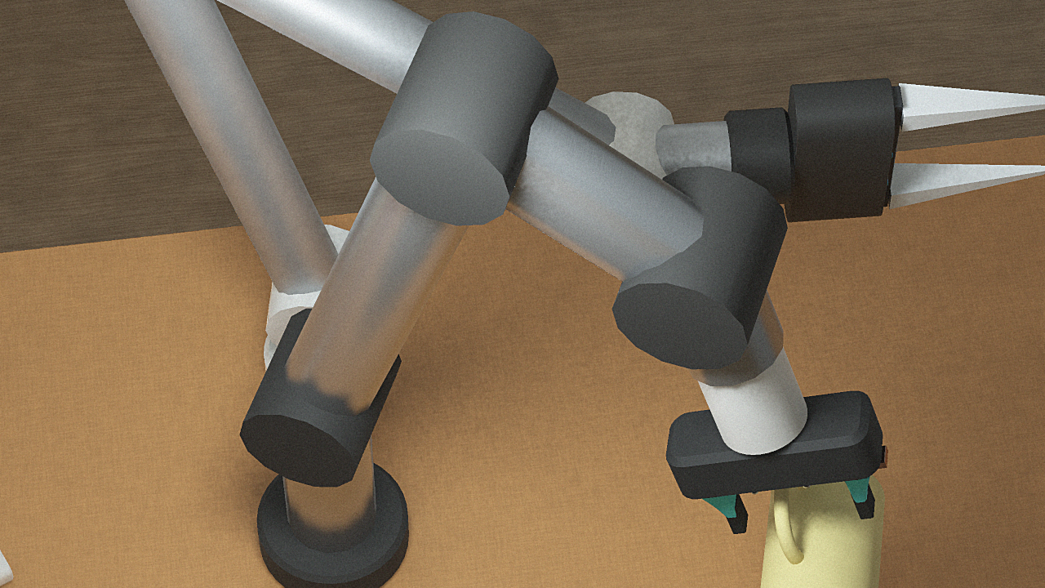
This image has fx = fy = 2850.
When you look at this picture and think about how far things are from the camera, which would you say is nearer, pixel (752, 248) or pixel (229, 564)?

Pixel (752, 248).

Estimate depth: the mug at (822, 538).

6.0 ft.

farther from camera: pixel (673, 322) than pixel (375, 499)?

No.

